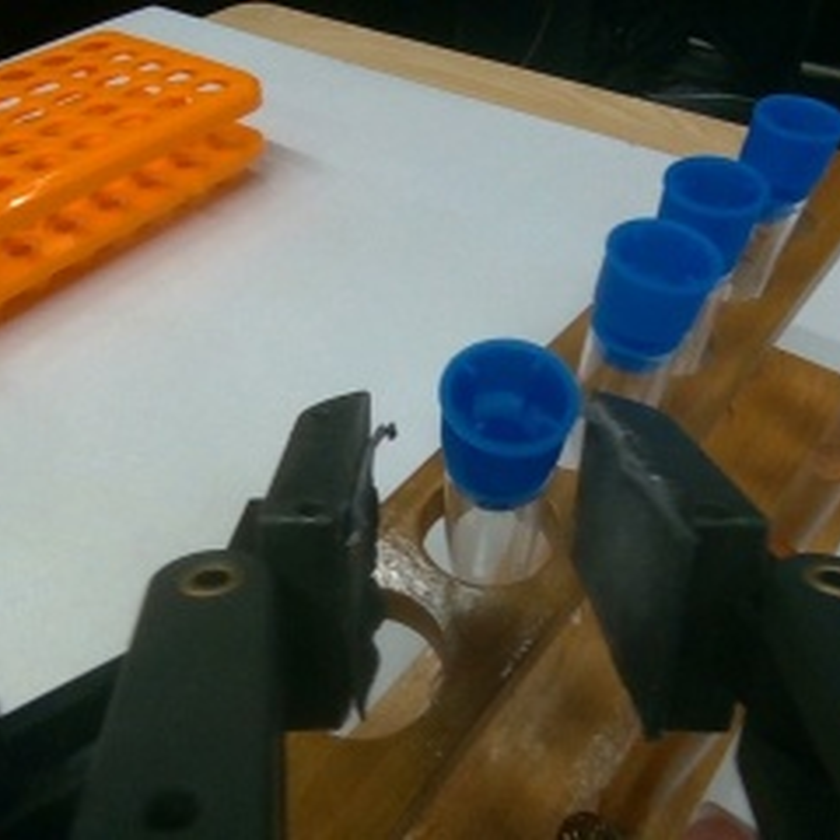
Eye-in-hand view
Q: Suppose the camera were aimed squarely at the blue cap at (509, 386). Which way, left or right, should it pan to center the blue-capped test tube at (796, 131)?
A: Right
Q: With x counting up from the image's left edge, would assigning the blue-capped test tube's x to the blue cap at (509, 386) by mistake give an x that is too small or too large?
A: Too large
Q: Which of the blue cap at (509, 386) or the blue-capped test tube could the wrist camera touch with a longer straight move?
A: The blue-capped test tube
